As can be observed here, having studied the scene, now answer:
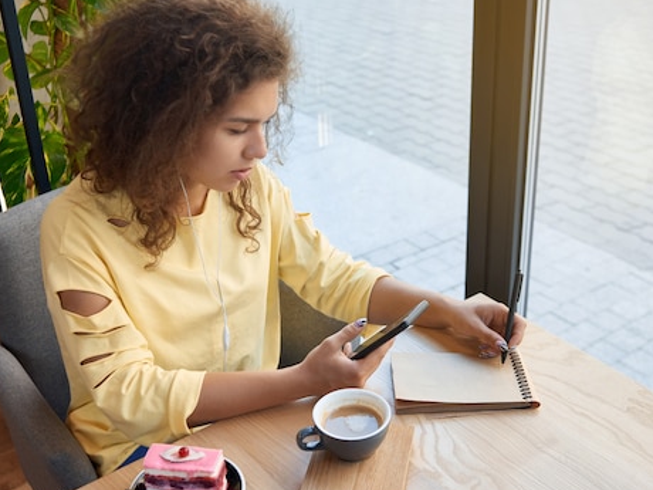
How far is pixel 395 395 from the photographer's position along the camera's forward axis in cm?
120

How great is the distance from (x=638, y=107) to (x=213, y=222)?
2.68 ft

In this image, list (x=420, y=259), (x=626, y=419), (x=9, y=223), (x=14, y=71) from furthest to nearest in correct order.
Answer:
(x=420, y=259), (x=14, y=71), (x=9, y=223), (x=626, y=419)

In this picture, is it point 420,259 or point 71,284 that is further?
point 420,259

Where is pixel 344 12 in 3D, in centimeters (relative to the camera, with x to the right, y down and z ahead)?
(5, -64, 243)

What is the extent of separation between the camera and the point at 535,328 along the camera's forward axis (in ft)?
4.46

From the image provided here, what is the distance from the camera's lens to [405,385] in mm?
1216

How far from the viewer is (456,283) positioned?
7.40ft

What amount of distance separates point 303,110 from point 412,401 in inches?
71.6

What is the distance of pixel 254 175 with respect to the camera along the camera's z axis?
4.85 feet

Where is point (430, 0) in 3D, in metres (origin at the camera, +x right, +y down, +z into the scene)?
(0.23, -0.55, 1.98)

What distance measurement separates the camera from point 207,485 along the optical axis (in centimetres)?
102

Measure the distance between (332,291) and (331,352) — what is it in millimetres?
320

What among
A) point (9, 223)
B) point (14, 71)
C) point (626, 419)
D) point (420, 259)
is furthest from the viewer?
point (420, 259)

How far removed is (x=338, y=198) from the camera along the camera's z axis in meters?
2.75

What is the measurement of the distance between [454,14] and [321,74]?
0.84 meters

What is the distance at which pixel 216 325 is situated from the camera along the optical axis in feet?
4.53

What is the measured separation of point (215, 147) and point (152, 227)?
0.53 ft

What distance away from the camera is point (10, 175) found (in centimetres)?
216

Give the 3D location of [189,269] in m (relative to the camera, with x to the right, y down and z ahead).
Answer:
(-0.21, 0.04, 1.34)

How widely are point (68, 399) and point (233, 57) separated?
0.71m

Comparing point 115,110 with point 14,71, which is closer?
point 115,110
